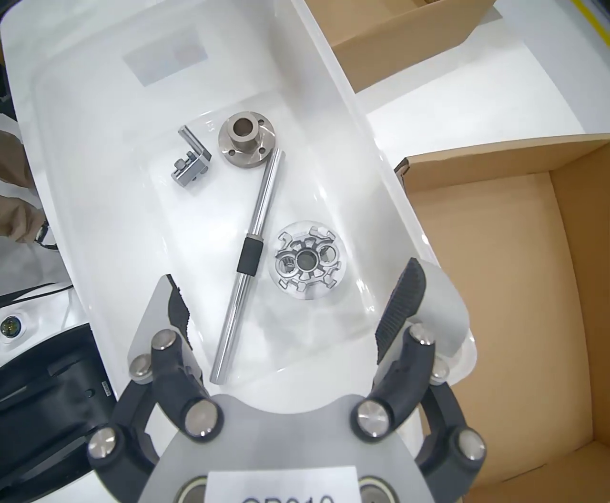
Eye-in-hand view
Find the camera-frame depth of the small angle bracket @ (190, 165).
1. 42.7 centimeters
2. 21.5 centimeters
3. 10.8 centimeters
2. 21.5 centimeters

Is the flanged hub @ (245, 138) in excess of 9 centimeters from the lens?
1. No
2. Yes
2. Yes

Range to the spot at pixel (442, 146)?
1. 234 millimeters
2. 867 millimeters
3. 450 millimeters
1. 234 millimeters

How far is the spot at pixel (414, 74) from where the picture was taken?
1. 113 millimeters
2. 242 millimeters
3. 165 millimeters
2. 242 millimeters

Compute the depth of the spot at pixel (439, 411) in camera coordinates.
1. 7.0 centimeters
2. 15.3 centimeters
1. 7.0 centimeters

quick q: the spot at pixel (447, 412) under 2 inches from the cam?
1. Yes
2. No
2. No

